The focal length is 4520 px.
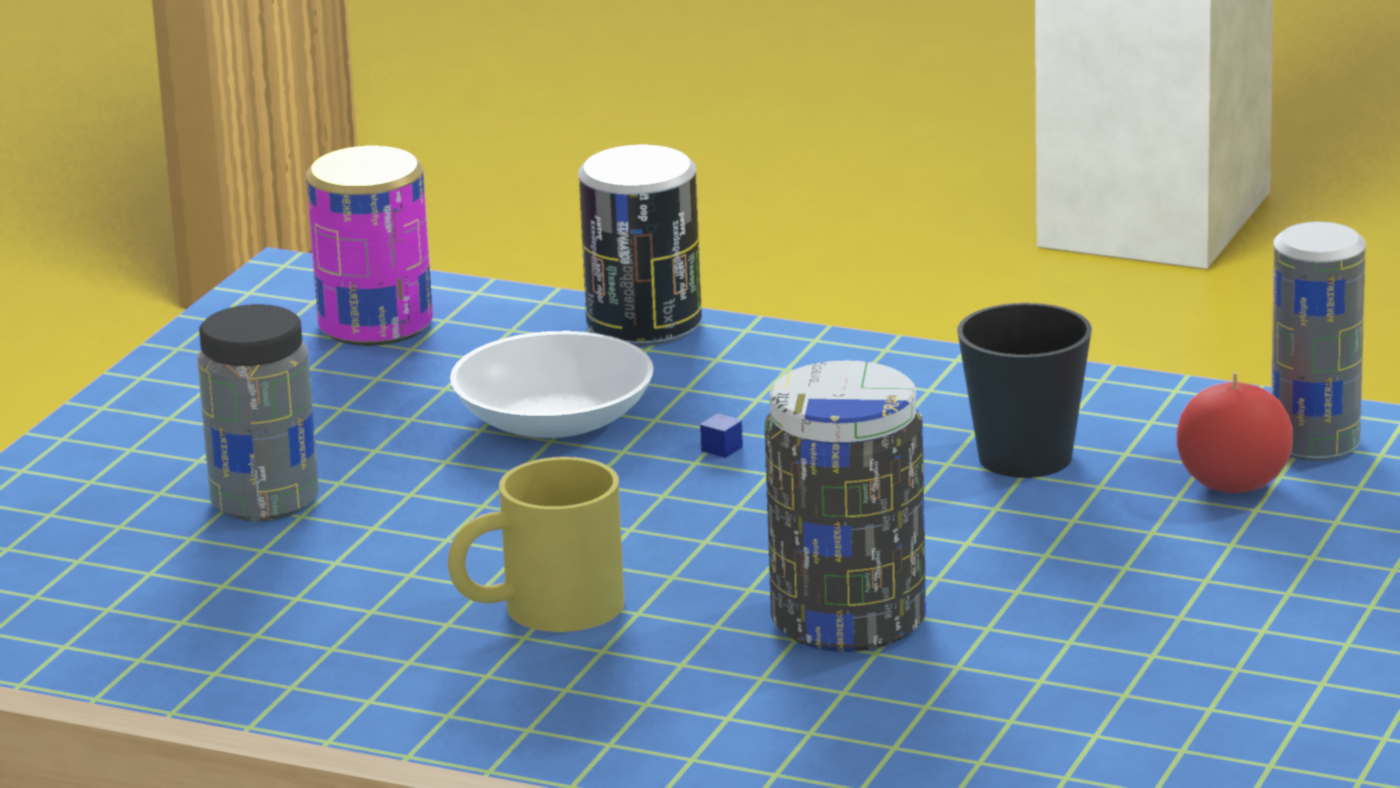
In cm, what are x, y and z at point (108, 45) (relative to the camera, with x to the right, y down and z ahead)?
(-79.6, -46.9, 608.4)

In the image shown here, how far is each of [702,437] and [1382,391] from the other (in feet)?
7.676

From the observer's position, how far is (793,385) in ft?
8.054

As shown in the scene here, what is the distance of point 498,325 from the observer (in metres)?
2.897

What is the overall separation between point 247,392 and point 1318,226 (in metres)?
0.632

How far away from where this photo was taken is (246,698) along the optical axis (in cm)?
245.0

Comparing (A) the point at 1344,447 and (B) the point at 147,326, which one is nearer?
(A) the point at 1344,447

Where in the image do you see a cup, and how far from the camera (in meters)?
[1024, 385], 2.629 meters

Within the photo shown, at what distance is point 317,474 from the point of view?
2.664 m

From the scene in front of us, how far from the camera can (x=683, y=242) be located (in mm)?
2838

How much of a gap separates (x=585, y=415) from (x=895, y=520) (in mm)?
317

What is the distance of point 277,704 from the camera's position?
96.14 inches

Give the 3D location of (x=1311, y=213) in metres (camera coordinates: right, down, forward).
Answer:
(0.729, -0.215, 5.394)

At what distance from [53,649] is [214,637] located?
8.9 centimetres

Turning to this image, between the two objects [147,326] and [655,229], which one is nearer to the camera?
[655,229]

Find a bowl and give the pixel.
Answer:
(552, 382)

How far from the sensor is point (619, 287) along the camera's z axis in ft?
9.318

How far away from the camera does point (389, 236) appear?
2.843m
